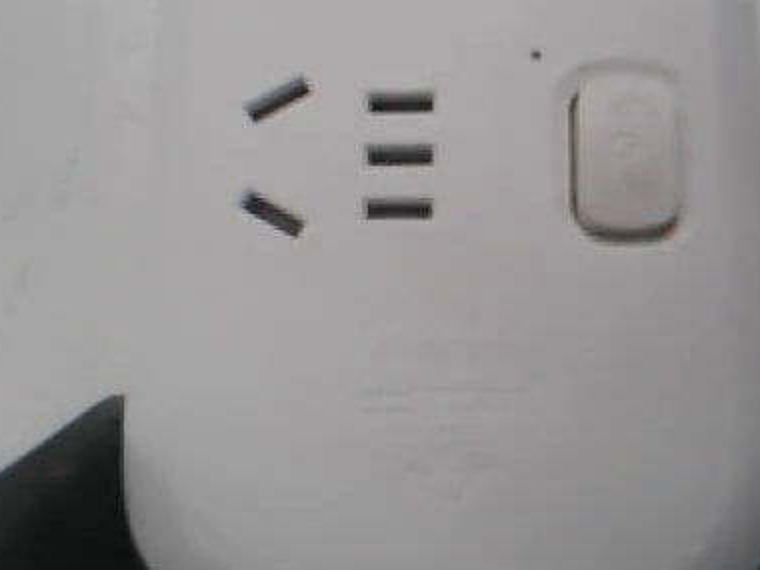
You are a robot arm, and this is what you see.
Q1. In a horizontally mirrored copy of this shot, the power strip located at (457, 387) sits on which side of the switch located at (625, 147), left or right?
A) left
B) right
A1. B

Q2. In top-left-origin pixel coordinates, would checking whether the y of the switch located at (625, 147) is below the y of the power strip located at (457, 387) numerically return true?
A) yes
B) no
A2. A

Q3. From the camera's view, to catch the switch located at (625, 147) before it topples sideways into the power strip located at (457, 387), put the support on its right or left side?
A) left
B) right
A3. A

